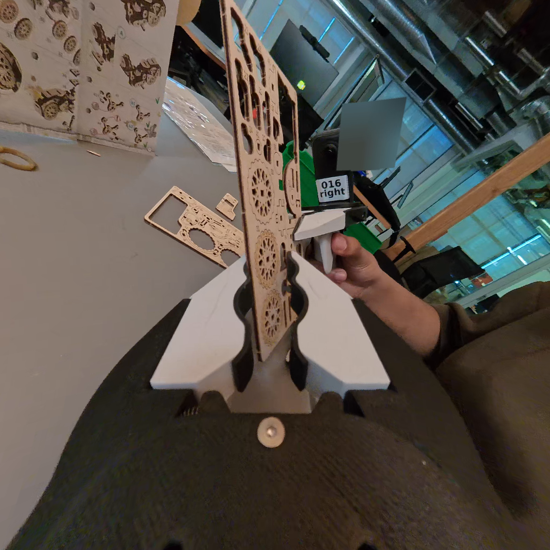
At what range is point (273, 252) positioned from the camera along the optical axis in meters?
0.140

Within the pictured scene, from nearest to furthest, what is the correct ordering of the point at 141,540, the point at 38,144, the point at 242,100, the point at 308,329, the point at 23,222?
the point at 141,540 → the point at 308,329 → the point at 242,100 → the point at 23,222 → the point at 38,144

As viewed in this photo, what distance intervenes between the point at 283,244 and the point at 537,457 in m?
0.245

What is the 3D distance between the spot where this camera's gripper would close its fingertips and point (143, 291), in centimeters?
10.5

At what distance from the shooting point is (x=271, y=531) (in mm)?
38

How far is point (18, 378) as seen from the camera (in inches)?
4.21

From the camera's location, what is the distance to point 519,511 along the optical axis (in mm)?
157

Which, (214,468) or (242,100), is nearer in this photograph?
(214,468)

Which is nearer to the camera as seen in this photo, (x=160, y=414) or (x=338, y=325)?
(x=160, y=414)

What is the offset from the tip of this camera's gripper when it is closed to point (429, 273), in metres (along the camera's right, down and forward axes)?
(1.357, -0.002, 1.878)

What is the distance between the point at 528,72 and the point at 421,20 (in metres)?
1.838

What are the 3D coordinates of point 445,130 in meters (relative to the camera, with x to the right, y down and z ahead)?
(3.669, -3.103, 4.955)

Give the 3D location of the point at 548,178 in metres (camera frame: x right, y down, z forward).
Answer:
(3.525, -1.252, 2.978)

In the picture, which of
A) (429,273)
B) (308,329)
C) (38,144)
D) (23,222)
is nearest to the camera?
(308,329)

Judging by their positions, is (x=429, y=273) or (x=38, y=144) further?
(x=429, y=273)

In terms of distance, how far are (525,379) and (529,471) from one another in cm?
8.6

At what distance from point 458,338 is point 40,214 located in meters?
0.491

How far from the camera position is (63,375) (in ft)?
0.386

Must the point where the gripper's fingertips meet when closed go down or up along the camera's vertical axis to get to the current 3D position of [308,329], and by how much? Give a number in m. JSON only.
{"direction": "down", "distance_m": 0.034}

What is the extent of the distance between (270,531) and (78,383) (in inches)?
5.14

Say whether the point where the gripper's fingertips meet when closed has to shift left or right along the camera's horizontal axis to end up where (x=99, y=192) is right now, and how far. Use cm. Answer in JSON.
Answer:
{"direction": "left", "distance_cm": 15.5}

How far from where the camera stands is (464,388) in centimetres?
25.0

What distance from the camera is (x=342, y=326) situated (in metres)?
0.082

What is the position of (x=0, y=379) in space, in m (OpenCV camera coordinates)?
(-0.123, 0.047, 0.103)

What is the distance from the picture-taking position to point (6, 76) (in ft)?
0.522

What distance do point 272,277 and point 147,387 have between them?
8.8 centimetres

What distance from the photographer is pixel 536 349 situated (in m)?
0.239
